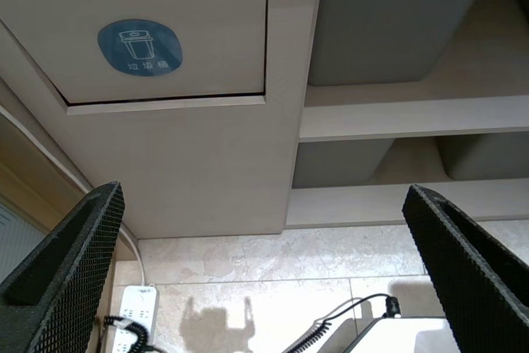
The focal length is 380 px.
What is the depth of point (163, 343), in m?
0.964
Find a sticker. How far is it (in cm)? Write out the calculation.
Position in the image: (138, 43)
Endpoints: (100, 48), (180, 48)
Size in pixels = 180 - 100 = 80 px
Real size ≈ 9.6 cm
Distance = focal length × real size / size in pixels = 380 × 9.6 / 80 = 45.6 cm
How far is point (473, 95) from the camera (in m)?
0.673
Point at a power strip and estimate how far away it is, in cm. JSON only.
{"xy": [138, 308], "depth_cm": 96.6}
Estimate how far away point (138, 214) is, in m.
0.880
